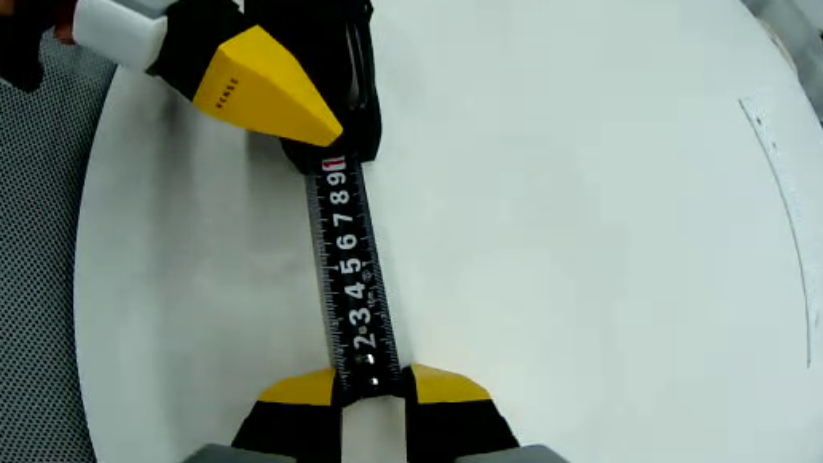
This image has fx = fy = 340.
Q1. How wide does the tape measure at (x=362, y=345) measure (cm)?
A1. 2.4 cm

